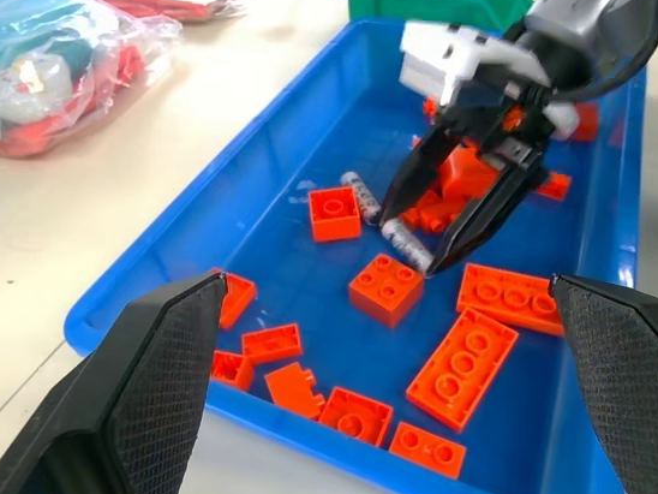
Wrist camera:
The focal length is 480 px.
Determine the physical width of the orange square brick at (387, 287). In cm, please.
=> It's about 3.3 cm across.
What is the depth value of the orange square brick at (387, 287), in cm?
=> 25.2 cm from the camera.
